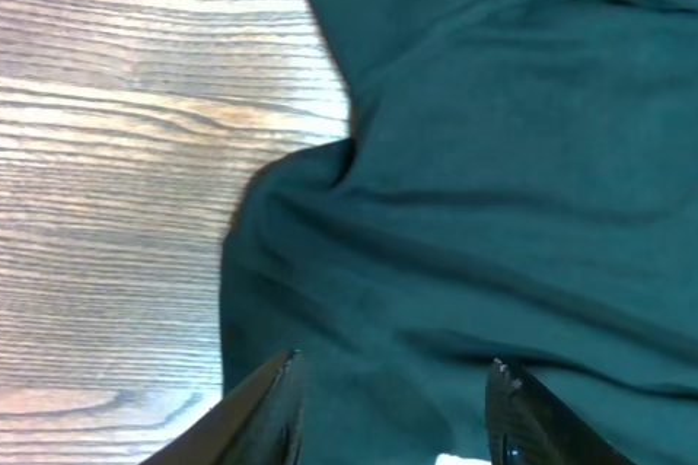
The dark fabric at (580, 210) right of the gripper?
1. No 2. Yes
2

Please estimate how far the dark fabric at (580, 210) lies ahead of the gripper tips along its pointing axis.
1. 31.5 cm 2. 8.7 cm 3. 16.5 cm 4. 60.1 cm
3

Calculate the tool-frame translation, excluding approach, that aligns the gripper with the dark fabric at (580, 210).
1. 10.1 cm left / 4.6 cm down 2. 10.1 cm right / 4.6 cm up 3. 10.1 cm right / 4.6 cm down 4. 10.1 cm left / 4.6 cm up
3

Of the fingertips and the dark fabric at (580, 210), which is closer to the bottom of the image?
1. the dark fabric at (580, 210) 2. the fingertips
2

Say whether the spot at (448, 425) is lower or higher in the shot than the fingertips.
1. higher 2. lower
2

